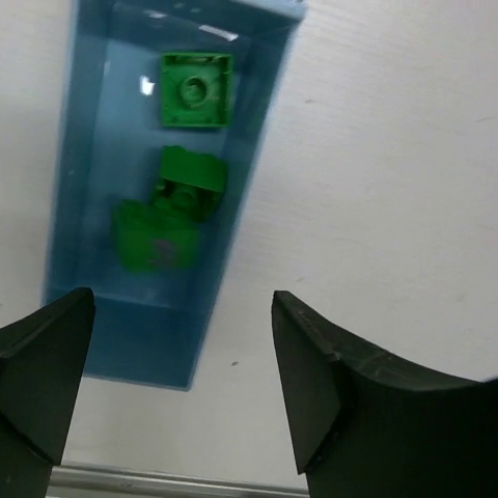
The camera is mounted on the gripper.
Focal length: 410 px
**How wide is the small green plastic brick at (197, 85), for grasping purposes? Report lengths in centimeters.**
I'd put it at 3.3 cm.

**How much is the distance from the light blue open-topped box at (151, 321) to the small green plastic brick at (197, 85)? Report lengths in centimeters.**
13.0 cm

**Distance from camera: which is greater, the small green plastic brick at (197, 85) or the light blue open-topped box?**
I think the light blue open-topped box.

